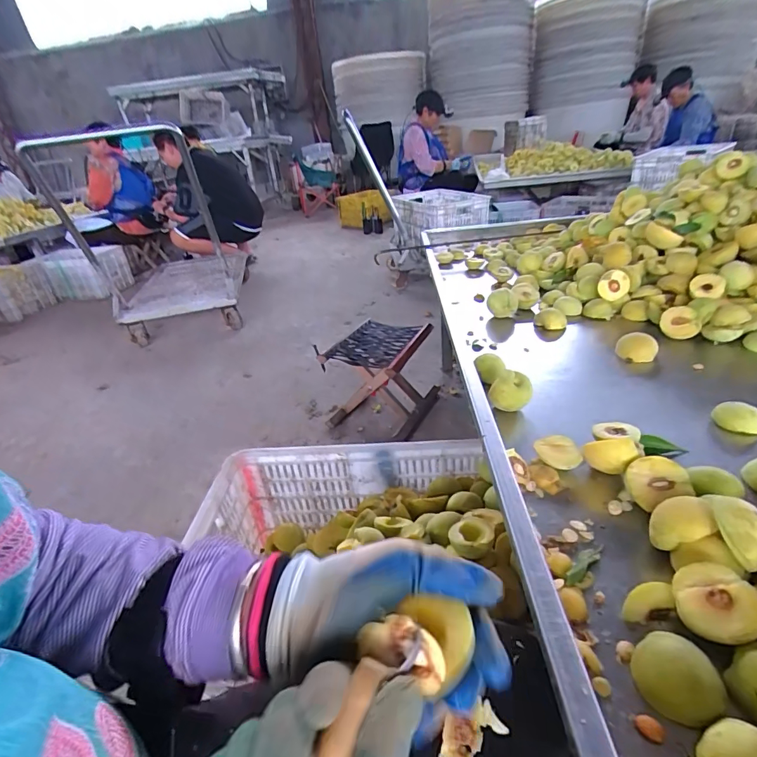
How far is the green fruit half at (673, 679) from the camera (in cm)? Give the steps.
Opposite edges: (642, 639), (715, 719)
True size ~ 7.8 cm
Apparent size = sqrt((715 - 642)**2 + (719 - 639)**2) = 108 px
Focal length ~ 430 px
Distance = focal length * true size / apparent size = 430 * 7.8 / 108 = 31.1 cm
